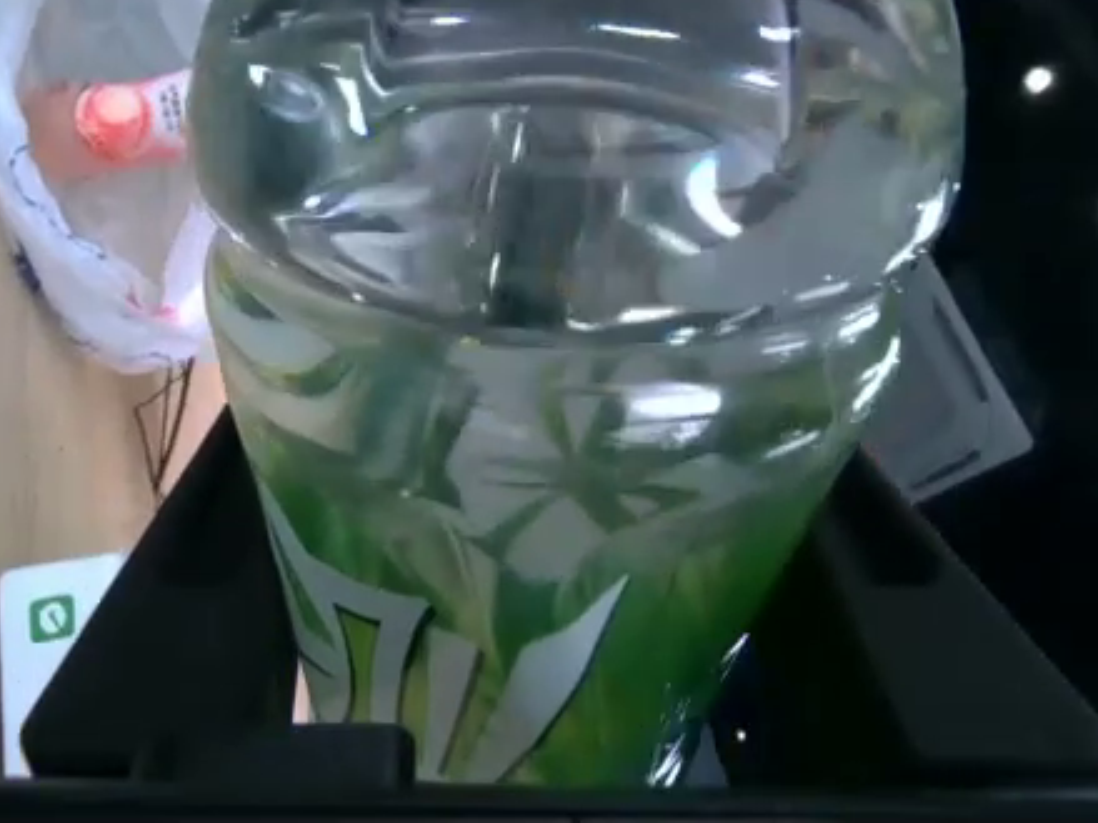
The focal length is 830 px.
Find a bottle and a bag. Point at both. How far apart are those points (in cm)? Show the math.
Bottle: pixel (101, 126), depth: about 54.7 cm
Bag: pixel (118, 1), depth: about 56.6 cm
Difference in the image plane: about 9.3 cm
Depth difference = 56.6 - 54.7 = 1.9 cm
Total distance = sqrt(difference in the image plane^2 + depth difference^2) = sqrt(9.3^2 + 1.9^2) = 9.5 cm
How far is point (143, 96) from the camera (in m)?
0.56
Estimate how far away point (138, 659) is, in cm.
7.4
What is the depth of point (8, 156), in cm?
45.0
